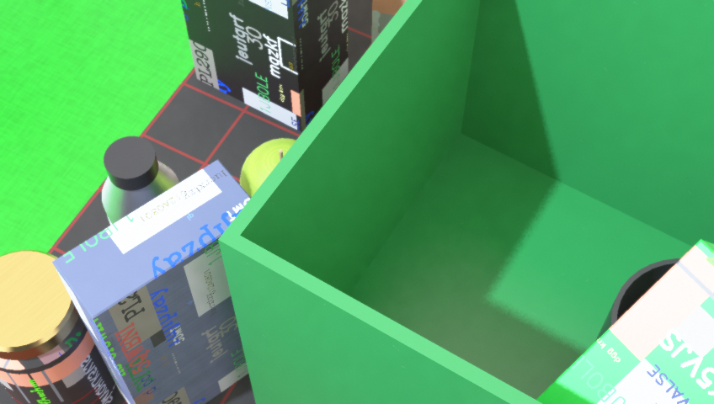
Seen from the camera, the box at (163, 293) lies at a depth of 529 mm.
Seen from the camera, pixel (711, 390) lies at a depth of 476 mm.
Seen from the camera, pixel (208, 61) lies at a depth of 770 mm.
Seen from the camera, pixel (574, 252) lies at a depth of 718 mm.
